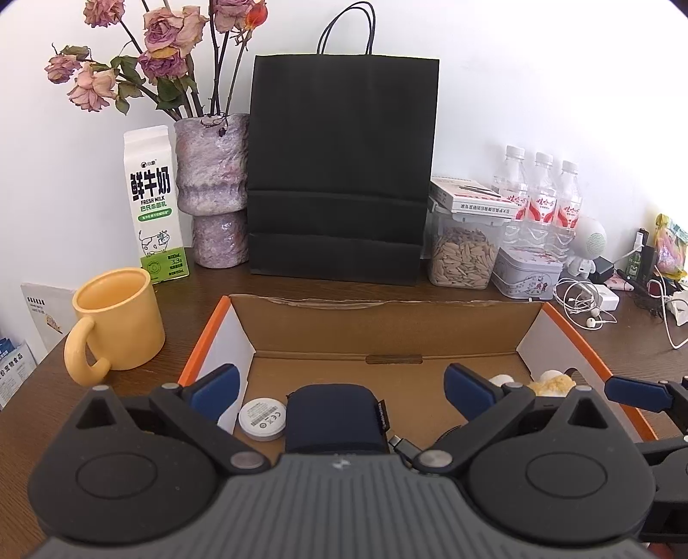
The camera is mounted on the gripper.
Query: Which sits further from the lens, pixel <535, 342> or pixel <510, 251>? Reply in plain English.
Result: Pixel <510, 251> is farther.
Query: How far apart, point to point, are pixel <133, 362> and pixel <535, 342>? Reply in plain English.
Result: 42.2 cm
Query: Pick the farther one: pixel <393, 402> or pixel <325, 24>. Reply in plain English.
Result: I think pixel <325, 24>.
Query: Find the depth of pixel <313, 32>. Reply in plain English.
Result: It's about 39.9 cm away.
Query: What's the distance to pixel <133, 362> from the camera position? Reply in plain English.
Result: About 27.4 cm from the camera.
